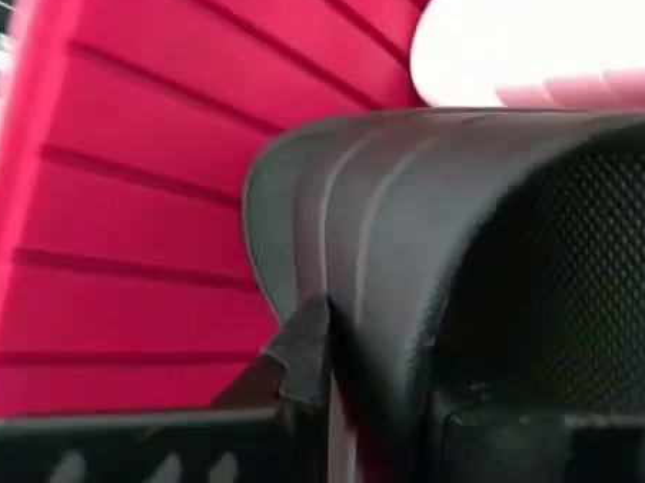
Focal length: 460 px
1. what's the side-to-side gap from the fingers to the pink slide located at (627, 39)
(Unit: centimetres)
right by 9.4cm
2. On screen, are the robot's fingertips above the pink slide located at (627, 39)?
no
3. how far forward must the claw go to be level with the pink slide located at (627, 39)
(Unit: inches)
roughly 2.6in
